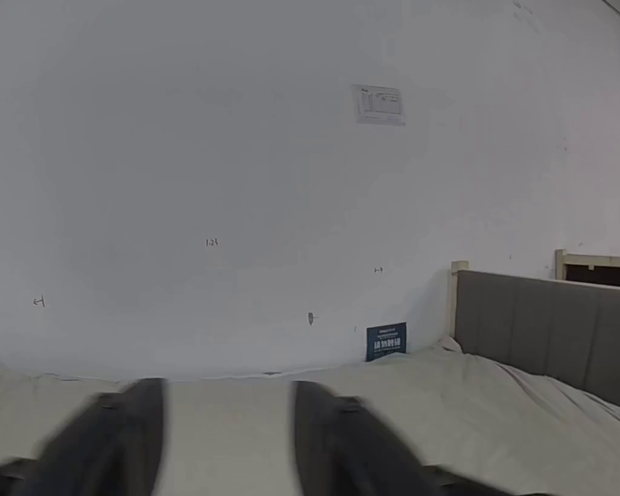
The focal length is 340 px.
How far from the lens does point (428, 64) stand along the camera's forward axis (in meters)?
1.36

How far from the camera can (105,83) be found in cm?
98.1

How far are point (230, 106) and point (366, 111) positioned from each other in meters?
0.52

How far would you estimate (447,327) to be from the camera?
1335 mm

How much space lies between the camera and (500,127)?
1.48 metres

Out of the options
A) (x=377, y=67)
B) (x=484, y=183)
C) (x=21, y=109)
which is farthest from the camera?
(x=484, y=183)

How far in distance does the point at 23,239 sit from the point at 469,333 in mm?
1650

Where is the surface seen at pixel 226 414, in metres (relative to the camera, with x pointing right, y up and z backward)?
(-0.202, -0.444, -0.826)

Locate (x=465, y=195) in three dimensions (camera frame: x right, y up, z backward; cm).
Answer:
(68.2, 21.5, -141.2)

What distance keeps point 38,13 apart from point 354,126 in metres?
1.39

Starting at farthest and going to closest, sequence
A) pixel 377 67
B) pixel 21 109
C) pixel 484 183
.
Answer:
1. pixel 484 183
2. pixel 377 67
3. pixel 21 109

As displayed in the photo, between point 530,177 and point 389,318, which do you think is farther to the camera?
point 530,177

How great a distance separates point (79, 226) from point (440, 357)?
135.8 cm

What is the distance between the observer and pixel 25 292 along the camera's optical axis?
920mm

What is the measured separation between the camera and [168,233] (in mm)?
1070

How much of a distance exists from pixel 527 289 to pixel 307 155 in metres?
0.86

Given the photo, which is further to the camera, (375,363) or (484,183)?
(484,183)

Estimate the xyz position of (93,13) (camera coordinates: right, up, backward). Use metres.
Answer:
(-0.797, 0.933, -0.941)

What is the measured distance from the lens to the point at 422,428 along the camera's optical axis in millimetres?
739

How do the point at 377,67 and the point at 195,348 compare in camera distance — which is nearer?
the point at 195,348

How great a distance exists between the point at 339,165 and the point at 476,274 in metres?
0.64

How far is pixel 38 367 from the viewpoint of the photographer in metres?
0.94

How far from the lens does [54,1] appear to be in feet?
2.89
